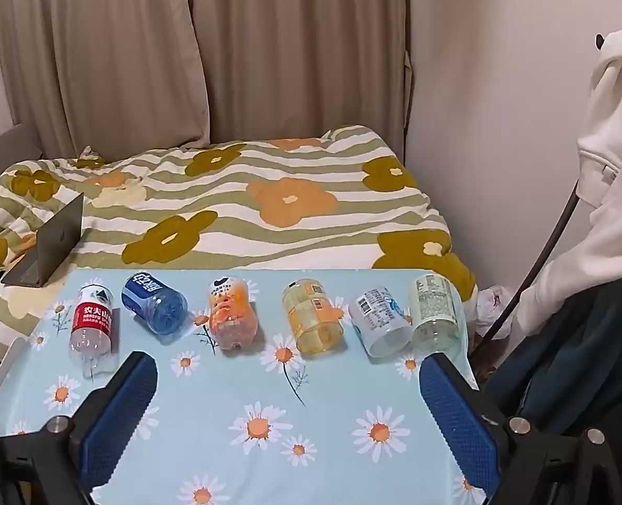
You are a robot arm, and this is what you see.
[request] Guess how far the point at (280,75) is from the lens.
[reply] That's 1380 mm.
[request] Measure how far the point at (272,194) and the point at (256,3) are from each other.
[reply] About 958 mm, straight-line.
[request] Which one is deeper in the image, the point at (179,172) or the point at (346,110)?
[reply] The point at (346,110).
